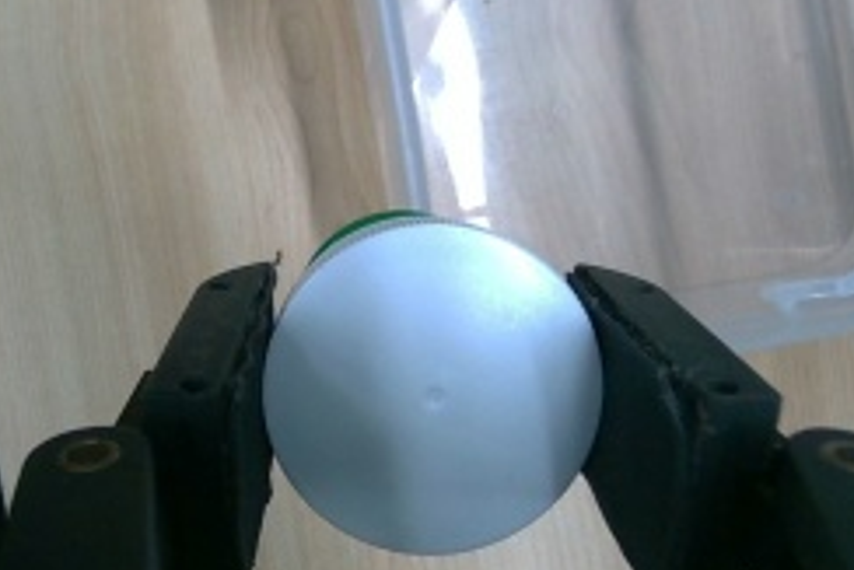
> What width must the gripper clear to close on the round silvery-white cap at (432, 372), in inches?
1.5 inches.
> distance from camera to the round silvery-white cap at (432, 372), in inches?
3.4 inches.
